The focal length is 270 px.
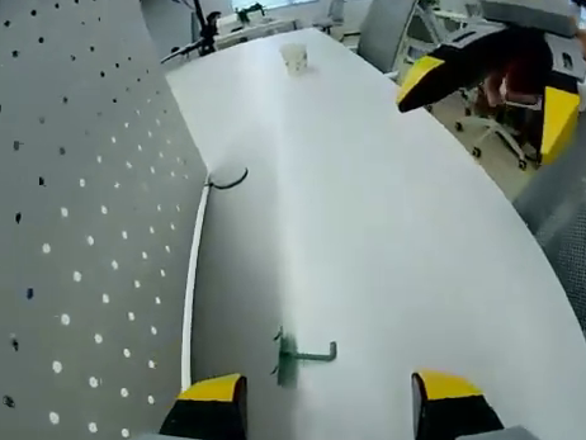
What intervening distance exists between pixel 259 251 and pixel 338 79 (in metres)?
0.476

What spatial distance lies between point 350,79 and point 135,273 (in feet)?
1.850

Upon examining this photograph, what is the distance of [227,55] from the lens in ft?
3.938

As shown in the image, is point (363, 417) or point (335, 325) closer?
point (363, 417)

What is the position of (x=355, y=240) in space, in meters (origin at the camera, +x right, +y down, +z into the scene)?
(0.058, 0.018, 0.243)

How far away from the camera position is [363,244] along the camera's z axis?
0.238 metres

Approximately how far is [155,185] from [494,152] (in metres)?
1.827

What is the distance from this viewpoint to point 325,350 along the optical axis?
18.1 centimetres

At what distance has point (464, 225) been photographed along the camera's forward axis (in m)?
0.226

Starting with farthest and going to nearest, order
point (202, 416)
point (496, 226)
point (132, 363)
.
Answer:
point (496, 226)
point (132, 363)
point (202, 416)

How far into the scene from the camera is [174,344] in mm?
187

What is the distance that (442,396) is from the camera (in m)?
0.071

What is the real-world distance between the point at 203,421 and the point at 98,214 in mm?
142

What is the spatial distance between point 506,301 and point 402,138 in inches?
9.98

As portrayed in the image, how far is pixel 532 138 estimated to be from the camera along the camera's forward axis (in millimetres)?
1234

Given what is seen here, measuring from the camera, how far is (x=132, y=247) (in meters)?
0.173

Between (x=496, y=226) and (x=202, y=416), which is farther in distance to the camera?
(x=496, y=226)

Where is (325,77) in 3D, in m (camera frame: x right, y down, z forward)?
(0.066, -0.339, 0.571)

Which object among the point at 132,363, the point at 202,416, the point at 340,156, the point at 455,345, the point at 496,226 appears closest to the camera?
the point at 202,416

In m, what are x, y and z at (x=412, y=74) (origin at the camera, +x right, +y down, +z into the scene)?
(0.071, -0.094, 0.138)

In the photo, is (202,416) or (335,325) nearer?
(202,416)

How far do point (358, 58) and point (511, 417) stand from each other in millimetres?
837

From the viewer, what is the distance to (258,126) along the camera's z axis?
0.449m
